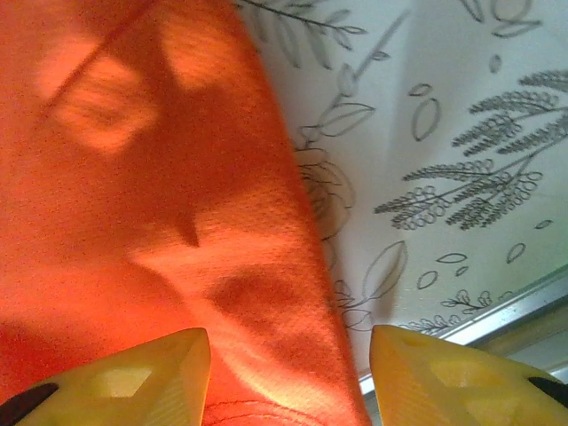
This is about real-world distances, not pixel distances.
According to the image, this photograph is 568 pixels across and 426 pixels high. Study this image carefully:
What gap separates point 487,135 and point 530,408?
51mm

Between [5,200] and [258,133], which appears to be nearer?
[258,133]

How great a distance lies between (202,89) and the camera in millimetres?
74

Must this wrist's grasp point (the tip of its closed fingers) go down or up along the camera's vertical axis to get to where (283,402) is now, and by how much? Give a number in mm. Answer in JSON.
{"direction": "down", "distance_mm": 26}

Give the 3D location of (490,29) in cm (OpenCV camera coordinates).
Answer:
(3.8, -3.4, 6.3)

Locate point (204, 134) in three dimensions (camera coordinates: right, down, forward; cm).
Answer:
(-1.9, -1.8, 7.9)

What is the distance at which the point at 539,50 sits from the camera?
6.3 cm

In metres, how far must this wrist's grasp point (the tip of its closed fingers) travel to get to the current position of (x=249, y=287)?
0.02

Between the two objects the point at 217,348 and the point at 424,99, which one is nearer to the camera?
the point at 424,99

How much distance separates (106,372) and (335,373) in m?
0.06

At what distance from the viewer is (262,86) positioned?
2.81 inches

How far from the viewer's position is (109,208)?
0.302 ft

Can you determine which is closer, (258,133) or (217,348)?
(258,133)

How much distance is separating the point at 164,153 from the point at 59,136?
0.03m

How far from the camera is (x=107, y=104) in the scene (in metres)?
0.08

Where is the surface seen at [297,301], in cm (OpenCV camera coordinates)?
(0.3, 2.4, 9.2)

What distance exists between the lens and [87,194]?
0.09 meters

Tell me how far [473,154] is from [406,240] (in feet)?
0.08

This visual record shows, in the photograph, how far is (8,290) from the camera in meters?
0.11

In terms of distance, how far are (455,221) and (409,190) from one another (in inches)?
0.54

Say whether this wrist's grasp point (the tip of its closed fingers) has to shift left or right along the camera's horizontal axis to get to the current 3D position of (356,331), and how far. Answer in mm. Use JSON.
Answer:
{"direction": "right", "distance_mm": 20}

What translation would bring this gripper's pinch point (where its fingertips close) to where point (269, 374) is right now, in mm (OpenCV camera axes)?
(-6, 13, 11)

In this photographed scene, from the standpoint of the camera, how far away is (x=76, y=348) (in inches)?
4.88

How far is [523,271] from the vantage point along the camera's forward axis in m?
0.09

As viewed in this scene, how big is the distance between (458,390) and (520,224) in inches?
1.66
